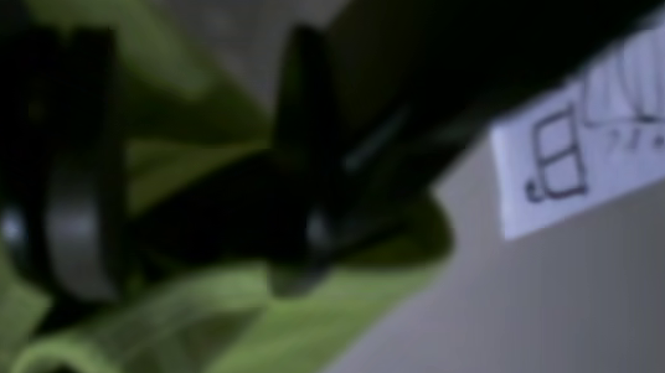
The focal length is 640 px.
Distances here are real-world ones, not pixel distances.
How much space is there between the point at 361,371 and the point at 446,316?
4.8 cm

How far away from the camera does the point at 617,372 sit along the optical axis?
1.171 feet

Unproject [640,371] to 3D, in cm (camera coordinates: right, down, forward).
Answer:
(14.8, 9.2, 36.9)

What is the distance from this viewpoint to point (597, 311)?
347 mm

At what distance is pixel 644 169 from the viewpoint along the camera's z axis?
366 mm

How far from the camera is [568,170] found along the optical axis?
13.05 inches

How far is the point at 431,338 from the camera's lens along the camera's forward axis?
0.280 metres

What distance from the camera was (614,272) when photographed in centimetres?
35.5

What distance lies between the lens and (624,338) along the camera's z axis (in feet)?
1.183

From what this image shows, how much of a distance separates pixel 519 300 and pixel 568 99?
94 millimetres

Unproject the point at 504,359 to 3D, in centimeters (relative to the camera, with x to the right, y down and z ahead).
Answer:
(7.3, 7.7, 30.7)

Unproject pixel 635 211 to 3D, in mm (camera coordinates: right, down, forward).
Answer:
(144, 13, 364)

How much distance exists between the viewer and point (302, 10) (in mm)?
235

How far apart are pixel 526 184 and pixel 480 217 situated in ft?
0.101

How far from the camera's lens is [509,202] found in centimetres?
30.8
